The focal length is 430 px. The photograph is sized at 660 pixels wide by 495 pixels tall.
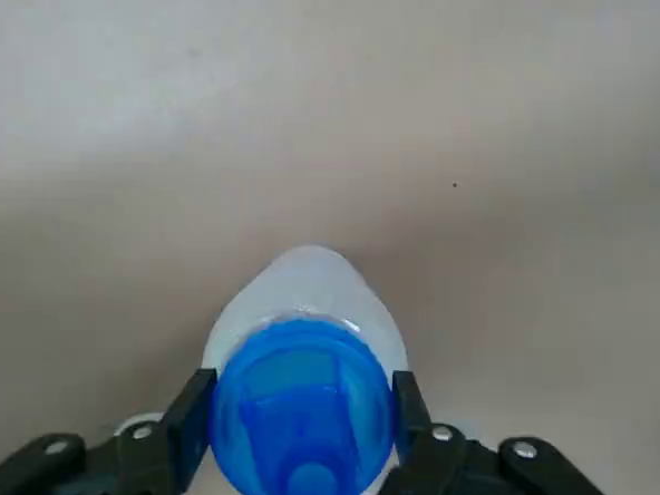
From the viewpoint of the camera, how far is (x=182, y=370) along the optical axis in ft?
1.309

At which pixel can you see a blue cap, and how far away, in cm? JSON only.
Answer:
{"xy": [301, 403], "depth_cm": 13.9}

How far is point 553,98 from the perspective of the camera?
1.198 feet

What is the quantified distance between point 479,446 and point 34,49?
42.2 centimetres

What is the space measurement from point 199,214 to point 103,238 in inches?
3.41

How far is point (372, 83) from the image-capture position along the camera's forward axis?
35.9 cm

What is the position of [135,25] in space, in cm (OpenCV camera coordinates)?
(-15.7, -18.0, 34.6)

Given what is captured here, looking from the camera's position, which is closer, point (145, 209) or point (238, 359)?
point (238, 359)

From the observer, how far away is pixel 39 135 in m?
0.358

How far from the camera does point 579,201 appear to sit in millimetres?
381

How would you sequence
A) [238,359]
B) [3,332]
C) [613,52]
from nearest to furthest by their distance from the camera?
1. [238,359]
2. [613,52]
3. [3,332]

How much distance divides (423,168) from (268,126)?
0.448ft

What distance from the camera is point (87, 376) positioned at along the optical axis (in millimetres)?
397

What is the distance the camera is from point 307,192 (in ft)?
1.225

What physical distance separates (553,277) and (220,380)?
0.343m

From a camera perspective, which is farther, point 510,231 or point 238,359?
point 510,231

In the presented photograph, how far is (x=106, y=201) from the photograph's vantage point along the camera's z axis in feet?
1.212

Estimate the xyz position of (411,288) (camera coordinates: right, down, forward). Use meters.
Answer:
(0.074, 0.037, 0.391)
